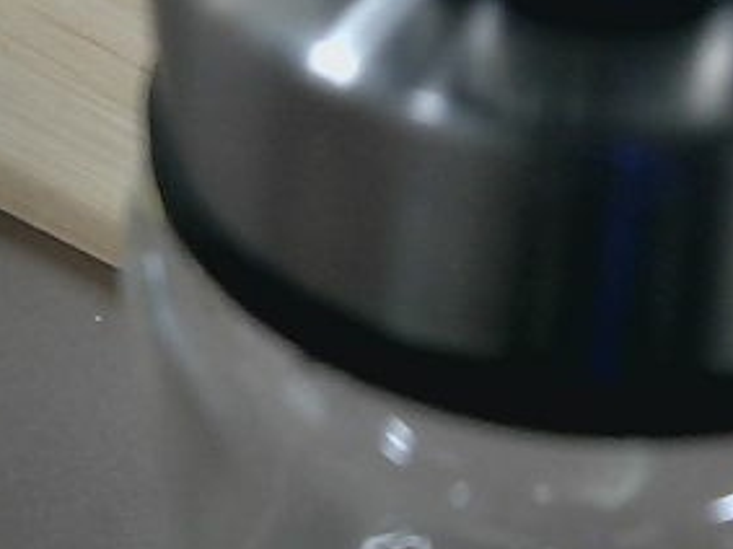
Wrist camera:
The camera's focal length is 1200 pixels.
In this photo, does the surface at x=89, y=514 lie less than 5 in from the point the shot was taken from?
No

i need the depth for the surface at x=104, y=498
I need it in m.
I'd say 0.301 m.

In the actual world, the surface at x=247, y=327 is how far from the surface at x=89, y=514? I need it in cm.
Straight line: 6.5 cm.

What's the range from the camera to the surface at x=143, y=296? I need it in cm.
The surface at x=143, y=296 sits about 34.5 cm away.

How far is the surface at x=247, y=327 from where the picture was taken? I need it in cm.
Roughly 33.1 cm.

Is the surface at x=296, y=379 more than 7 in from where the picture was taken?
Yes

